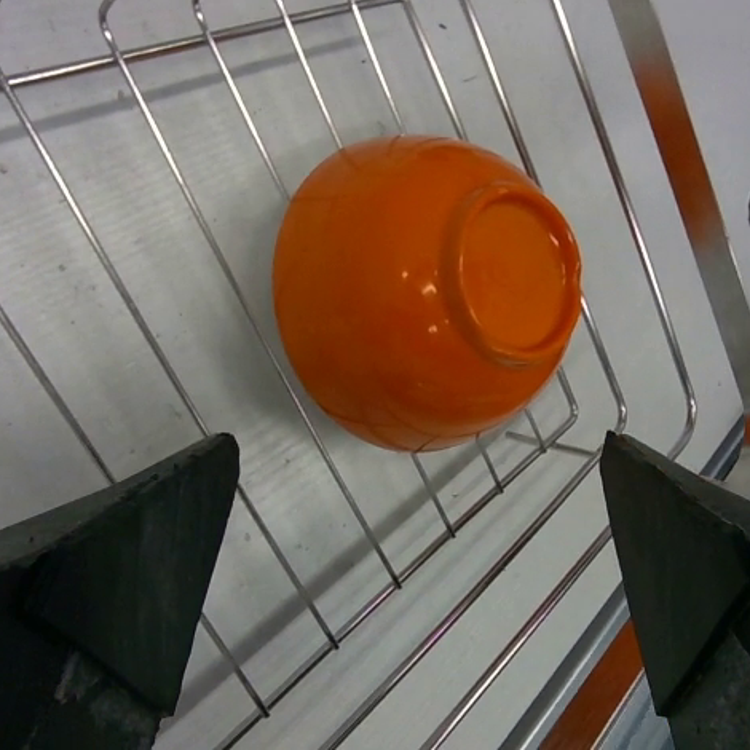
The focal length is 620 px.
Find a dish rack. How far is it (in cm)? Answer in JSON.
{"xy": [39, 110], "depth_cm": 18.3}
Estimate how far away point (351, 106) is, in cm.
25.1
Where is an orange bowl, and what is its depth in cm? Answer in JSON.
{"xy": [428, 262], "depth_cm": 17.6}
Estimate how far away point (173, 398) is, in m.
0.203
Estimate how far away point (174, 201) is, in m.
0.206
